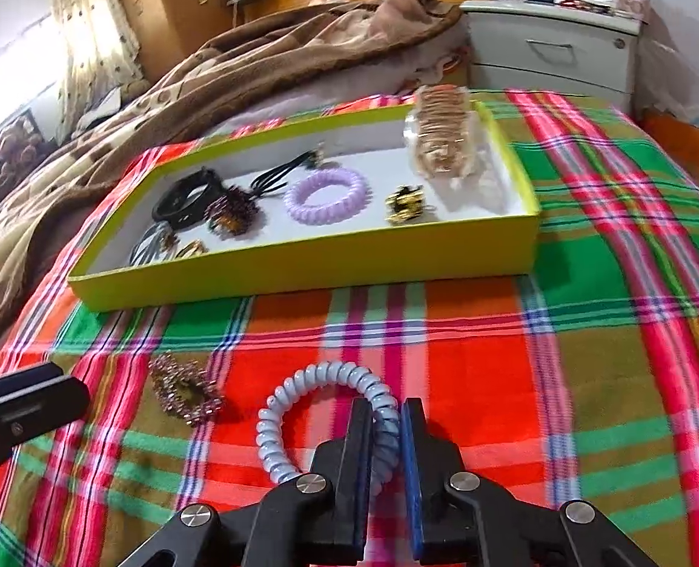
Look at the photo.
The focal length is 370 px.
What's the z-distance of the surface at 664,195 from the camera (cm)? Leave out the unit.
17.0
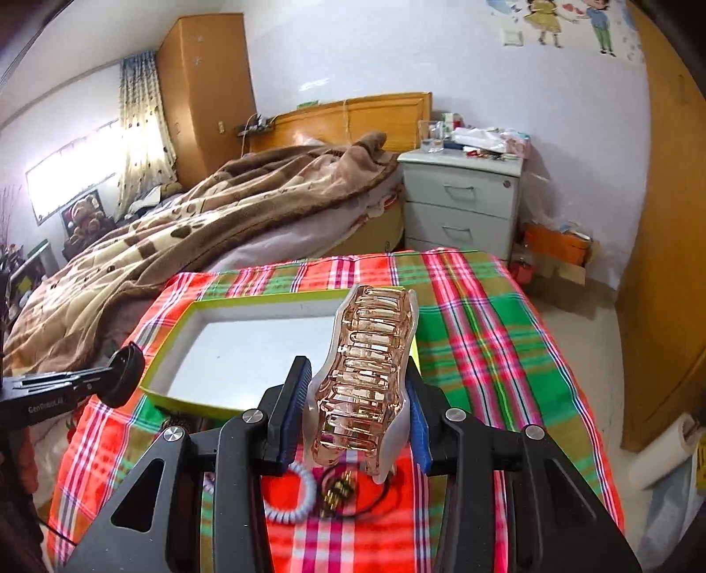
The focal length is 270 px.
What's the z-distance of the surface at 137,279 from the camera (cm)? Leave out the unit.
53.2
